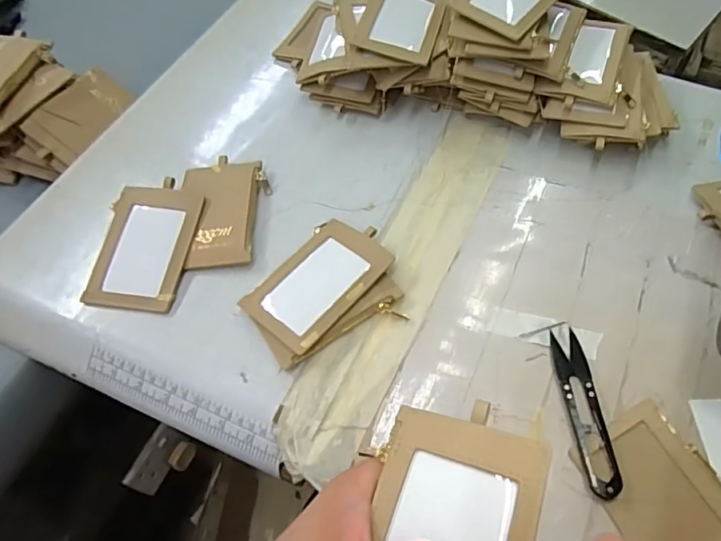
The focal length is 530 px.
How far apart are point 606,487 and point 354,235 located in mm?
265

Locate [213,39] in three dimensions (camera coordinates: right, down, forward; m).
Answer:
(-0.165, -0.266, 0.617)

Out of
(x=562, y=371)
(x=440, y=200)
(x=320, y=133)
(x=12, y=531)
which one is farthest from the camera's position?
(x=12, y=531)

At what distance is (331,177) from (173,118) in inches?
7.33

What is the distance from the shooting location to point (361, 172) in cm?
50.9

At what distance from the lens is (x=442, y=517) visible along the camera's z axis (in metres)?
0.231

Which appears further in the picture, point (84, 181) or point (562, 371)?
point (84, 181)

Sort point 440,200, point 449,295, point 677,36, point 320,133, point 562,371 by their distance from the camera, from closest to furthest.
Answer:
point 562,371
point 449,295
point 440,200
point 320,133
point 677,36

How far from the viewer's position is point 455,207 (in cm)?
47.6

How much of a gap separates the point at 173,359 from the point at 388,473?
24.5 cm

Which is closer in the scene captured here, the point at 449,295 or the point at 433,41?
the point at 449,295

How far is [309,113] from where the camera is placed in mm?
546

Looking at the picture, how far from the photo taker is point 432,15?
0.497m

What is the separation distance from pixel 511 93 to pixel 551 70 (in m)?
0.039

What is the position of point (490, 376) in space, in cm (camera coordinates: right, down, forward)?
(10.1, 8.1, 40.0)

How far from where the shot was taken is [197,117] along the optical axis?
568 millimetres

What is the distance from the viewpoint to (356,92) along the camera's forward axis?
0.524m

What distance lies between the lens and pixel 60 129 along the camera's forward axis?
55.7 centimetres

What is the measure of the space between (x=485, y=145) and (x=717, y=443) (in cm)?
31.7

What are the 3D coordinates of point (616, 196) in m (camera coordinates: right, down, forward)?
(0.237, -0.069, 0.462)

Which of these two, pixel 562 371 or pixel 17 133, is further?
pixel 17 133

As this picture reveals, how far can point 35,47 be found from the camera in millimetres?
563

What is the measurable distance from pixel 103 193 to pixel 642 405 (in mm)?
488
